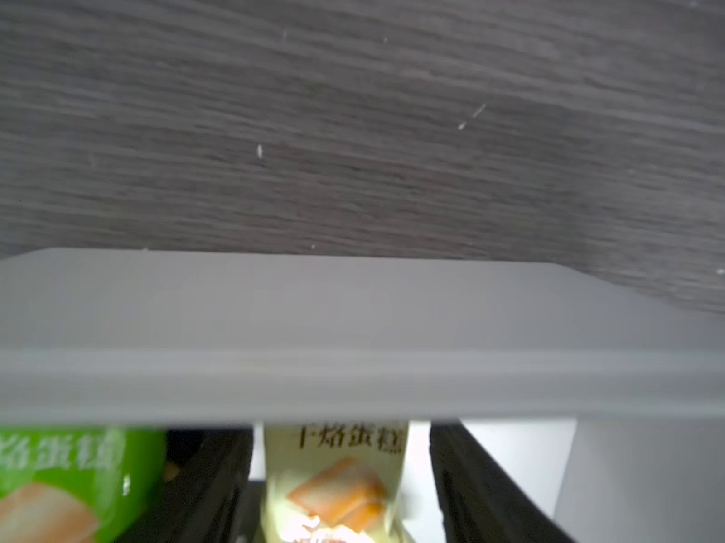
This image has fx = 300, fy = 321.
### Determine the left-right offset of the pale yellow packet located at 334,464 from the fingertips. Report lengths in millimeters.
Right by 1 millimetre

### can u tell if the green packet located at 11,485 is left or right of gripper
Left

